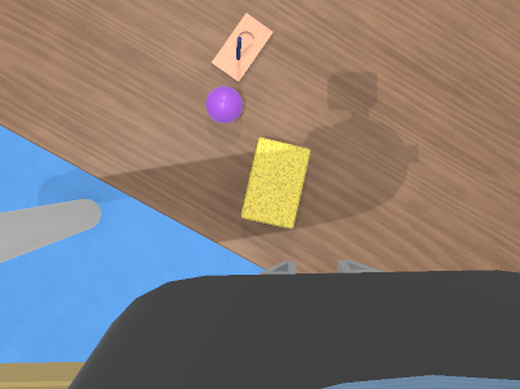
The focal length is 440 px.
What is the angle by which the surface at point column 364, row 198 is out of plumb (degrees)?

90

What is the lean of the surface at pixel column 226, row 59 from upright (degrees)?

90

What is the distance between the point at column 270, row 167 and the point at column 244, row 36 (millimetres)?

153

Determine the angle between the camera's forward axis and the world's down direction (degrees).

4

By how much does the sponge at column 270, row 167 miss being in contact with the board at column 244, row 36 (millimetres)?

67

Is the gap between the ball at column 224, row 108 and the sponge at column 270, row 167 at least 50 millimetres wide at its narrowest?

no

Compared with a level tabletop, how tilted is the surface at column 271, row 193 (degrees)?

0

